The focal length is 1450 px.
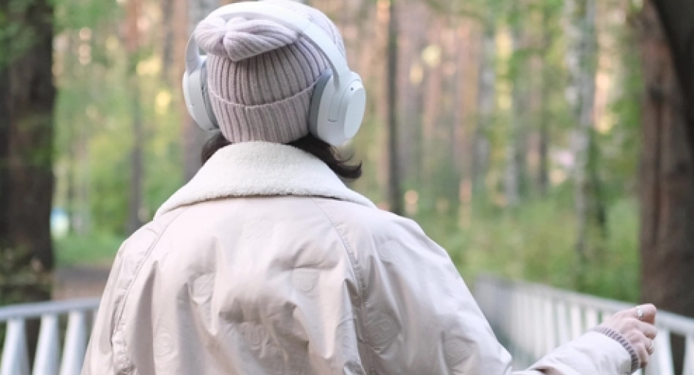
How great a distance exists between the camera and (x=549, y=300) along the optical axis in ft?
30.6

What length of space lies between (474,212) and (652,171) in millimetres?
22096

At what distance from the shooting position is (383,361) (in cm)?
219

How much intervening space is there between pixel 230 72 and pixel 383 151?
1209 inches

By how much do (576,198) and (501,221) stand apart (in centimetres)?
968

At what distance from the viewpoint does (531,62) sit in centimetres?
3989

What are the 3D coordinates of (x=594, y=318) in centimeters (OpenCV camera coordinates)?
(129, 68, 756)

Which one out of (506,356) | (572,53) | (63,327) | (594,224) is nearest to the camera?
(506,356)

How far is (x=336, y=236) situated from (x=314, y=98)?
289 millimetres

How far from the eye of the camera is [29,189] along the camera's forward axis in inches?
439

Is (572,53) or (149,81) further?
(149,81)

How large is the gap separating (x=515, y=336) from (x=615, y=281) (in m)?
4.25

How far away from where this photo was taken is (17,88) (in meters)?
11.0

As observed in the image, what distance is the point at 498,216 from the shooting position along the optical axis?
32341 mm

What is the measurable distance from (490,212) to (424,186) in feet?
31.3

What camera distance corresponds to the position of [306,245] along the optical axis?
2.21m

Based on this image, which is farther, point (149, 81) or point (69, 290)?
point (149, 81)

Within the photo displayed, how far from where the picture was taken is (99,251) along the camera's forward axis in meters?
38.8

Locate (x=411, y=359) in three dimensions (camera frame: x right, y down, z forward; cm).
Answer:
(10, 26, 218)

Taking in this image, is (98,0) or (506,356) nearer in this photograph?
(506,356)

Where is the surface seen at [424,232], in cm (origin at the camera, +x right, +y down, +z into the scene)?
(12, 7, 225)

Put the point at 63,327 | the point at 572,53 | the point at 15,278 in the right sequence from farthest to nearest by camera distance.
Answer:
the point at 572,53 → the point at 63,327 → the point at 15,278

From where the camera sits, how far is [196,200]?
2.37 m
